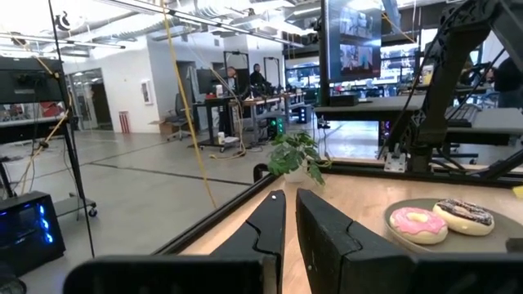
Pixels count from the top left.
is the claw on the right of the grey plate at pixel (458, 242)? No
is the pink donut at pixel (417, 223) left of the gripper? No
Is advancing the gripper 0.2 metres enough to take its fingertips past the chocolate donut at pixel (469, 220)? No
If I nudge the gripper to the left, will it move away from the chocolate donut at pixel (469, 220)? Yes
